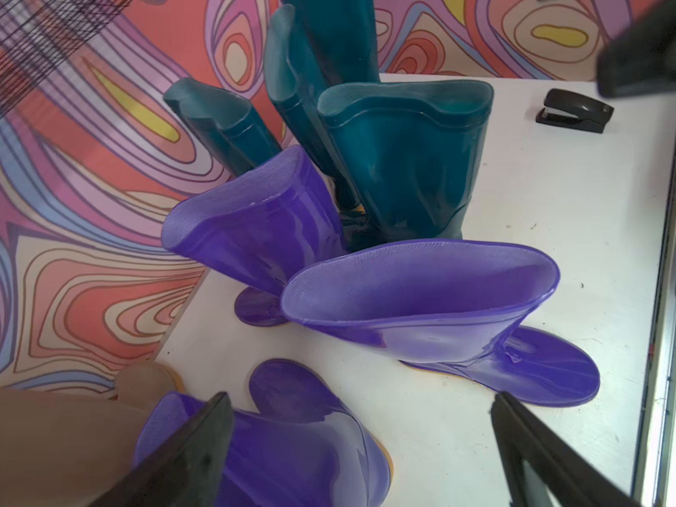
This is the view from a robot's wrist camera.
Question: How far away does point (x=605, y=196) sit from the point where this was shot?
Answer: 392 mm.

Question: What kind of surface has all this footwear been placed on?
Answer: It is on a smooth white tabletop with a few small specks and scuffs.

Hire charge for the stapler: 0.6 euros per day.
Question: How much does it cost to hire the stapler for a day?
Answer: 0.6 euros

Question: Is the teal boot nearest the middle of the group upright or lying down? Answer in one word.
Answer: Upright

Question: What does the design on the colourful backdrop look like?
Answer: It has swirling, wavy bands and nested rounded shapes in many colours.

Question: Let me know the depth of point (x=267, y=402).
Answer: 412 mm.

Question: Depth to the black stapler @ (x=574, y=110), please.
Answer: 430 mm.

